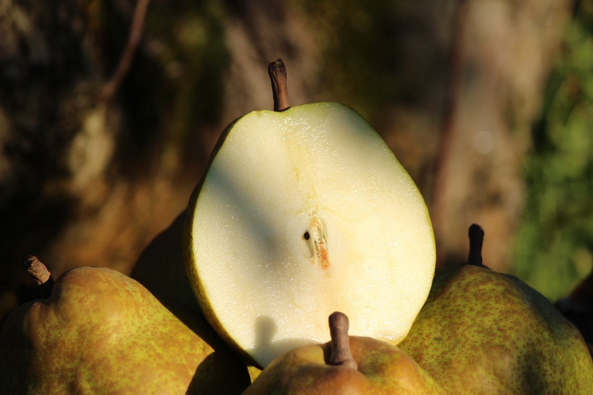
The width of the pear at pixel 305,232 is 8 cm.
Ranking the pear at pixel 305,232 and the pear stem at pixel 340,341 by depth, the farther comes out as the pear.
